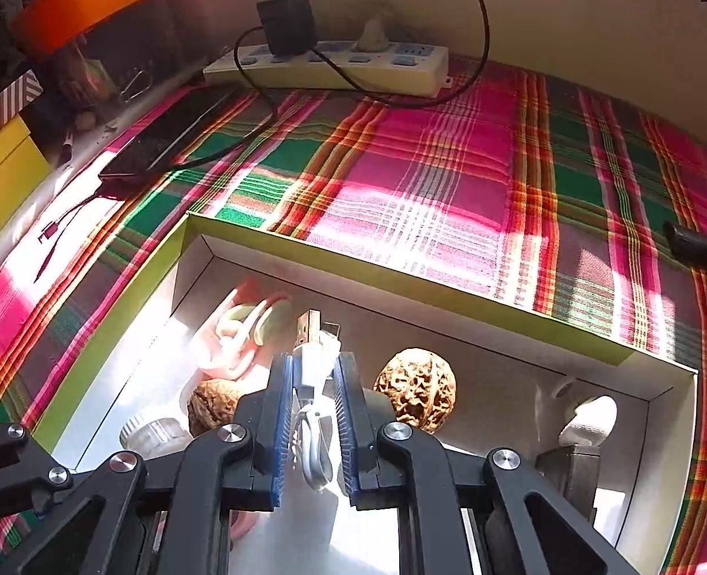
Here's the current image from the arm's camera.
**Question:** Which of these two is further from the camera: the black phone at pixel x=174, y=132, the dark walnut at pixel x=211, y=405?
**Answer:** the black phone

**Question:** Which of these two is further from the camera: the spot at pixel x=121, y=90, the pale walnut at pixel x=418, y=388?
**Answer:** the spot at pixel x=121, y=90

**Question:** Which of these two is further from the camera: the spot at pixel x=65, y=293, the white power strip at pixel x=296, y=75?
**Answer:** the white power strip at pixel x=296, y=75

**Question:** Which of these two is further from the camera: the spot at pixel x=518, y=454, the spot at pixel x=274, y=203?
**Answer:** the spot at pixel x=274, y=203

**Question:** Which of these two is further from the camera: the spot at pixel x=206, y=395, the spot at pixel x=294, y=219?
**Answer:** the spot at pixel x=294, y=219

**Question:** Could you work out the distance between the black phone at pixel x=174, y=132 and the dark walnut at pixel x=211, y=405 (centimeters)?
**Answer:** 25.4 cm

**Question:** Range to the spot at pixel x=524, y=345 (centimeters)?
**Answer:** 12.6 cm

